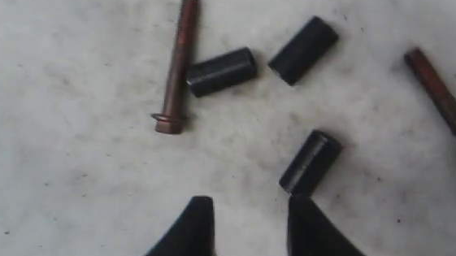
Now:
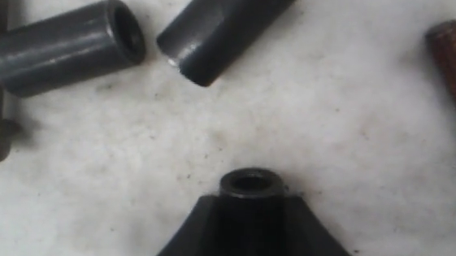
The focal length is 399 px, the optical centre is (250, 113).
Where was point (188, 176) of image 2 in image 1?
[278, 141]
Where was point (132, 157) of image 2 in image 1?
[247, 132]
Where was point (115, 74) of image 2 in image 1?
[239, 86]
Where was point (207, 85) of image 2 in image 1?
[292, 86]
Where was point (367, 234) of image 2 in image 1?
[384, 170]
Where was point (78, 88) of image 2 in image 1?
[219, 95]
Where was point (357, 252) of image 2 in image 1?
[380, 179]
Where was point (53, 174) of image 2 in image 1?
[202, 145]
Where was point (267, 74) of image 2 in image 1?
[321, 81]
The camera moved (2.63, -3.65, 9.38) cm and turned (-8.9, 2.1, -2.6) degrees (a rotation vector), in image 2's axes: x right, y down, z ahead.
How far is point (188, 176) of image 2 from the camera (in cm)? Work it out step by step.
Match in image 1: (278, 141)
Lens distortion: small
Corrected for the turn = (278, 141) rotated by (8.9, -2.1, 2.6) degrees = (263, 80)
Parallax in y = 80 - 176 = -96 px
Pixels from centre = 80 - 113 = -33 px
Depth = (focal length * move down - pixels from centre * move ahead) / parallax = (399 * (-3.65) - (-33) * 9.38) / (-96) = (-1456.35 - (-309.54)) / (-96) = -1146.81 / (-96) = 11.9 cm
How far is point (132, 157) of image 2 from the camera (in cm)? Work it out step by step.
Match in image 1: (247, 132)
Lens distortion: small
Corrected for the turn = (247, 132) rotated by (8.9, -2.1, 2.6) degrees = (233, 69)
Parallax in x = 233 - 132 = 101 px
Pixels from centre = 233 - 250 = -17 px
Depth = (focal length * move right - pixels from centre * move ahead) / parallax = (399 * 2.63 - (-17) * 9.38) / 101 = (1049.37 - (-159.46)) / 101 = 1208.83 / 101 = 12.0 cm
